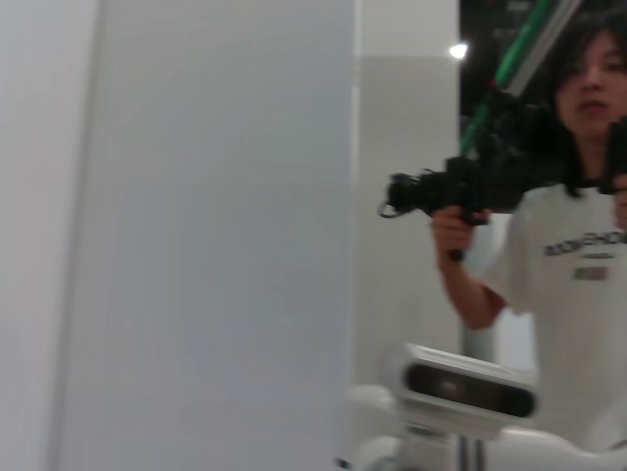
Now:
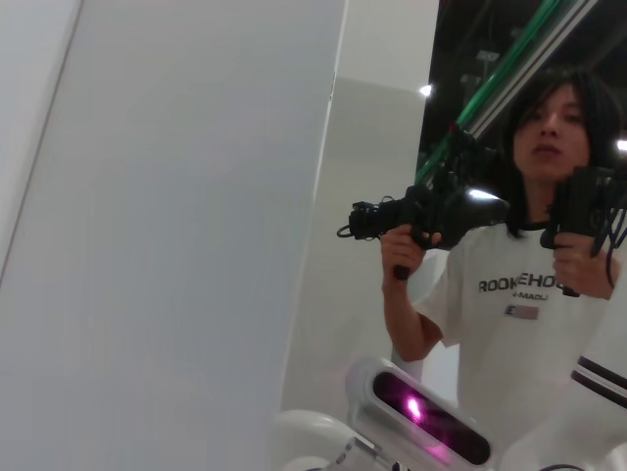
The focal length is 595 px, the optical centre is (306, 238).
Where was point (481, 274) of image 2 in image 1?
[544, 238]
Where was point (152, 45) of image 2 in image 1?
[174, 63]
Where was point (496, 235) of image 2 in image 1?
[555, 196]
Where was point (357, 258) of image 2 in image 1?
[409, 238]
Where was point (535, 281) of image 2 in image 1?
[600, 239]
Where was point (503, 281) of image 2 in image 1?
[567, 243]
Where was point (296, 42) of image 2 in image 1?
[315, 35]
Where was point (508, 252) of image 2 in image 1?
[568, 213]
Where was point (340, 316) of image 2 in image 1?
[401, 298]
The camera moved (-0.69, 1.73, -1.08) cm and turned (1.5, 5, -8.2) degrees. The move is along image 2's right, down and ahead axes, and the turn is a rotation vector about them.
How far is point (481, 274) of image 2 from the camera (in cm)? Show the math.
Same point in image 1: (544, 238)
Lens distortion: small
Corrected for the turn = (544, 238) rotated by (-1.5, -5, 8.2) degrees = (483, 283)
Parallax in y = 283 - 274 = 9 px, too small to triangulate
Estimated depth ≈ 113.8 cm
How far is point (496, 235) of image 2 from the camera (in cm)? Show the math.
Same point in image 1: (555, 196)
Lens distortion: small
Corrected for the turn = (555, 196) rotated by (-1.5, -5, 8.2) degrees = (498, 244)
Parallax in y = 244 - 235 = 9 px, too small to triangulate
Estimated depth ≈ 113.5 cm
